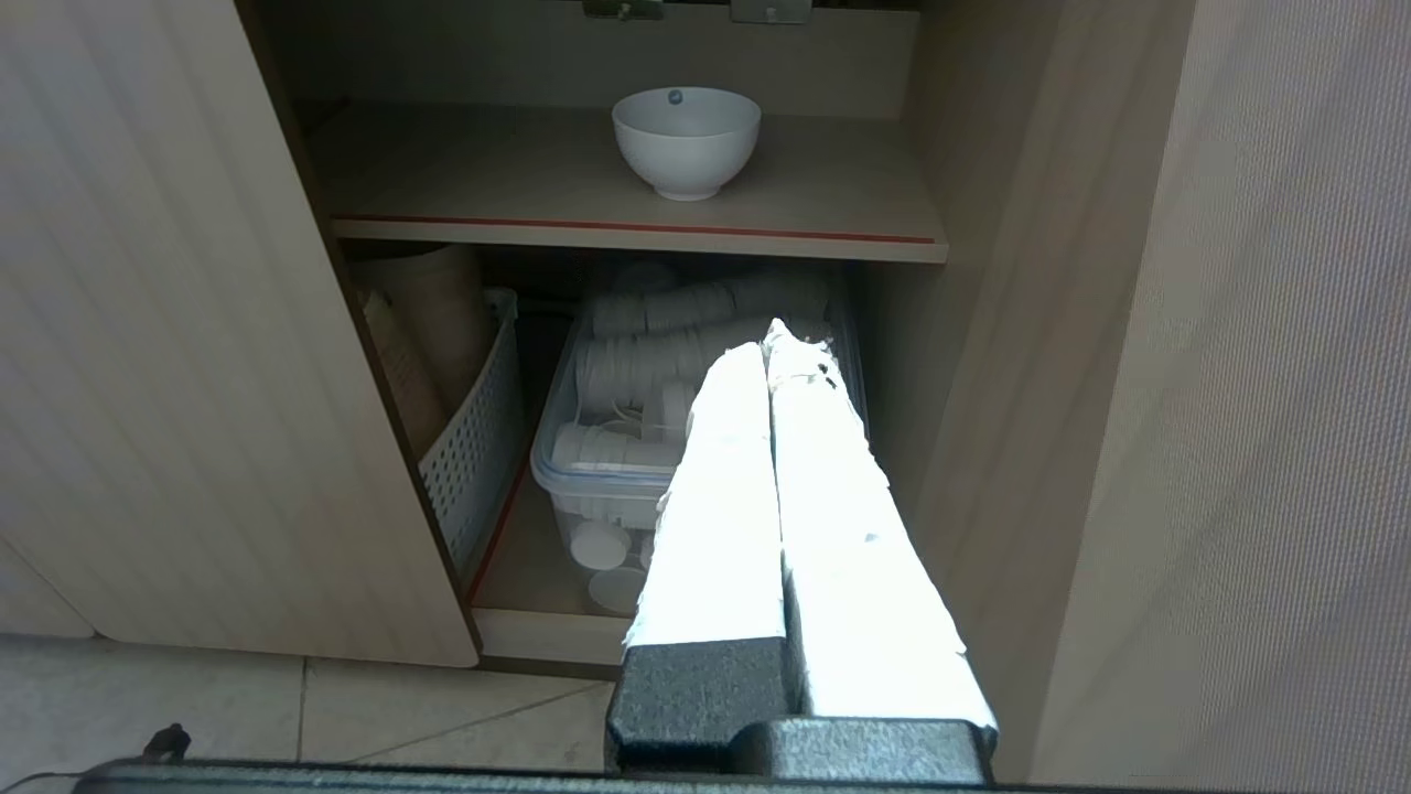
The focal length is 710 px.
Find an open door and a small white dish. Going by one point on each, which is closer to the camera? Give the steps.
Open door: pixel (1268, 441), depth: about 21.0 cm
Small white dish: pixel (685, 139), depth: about 51.6 cm
Comparison: 21.0 < 51.6
Closer to the camera: open door
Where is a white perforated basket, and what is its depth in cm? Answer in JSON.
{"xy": [470, 441], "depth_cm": 75.8}
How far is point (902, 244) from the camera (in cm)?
52.2
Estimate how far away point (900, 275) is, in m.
0.661
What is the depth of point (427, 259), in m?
0.718
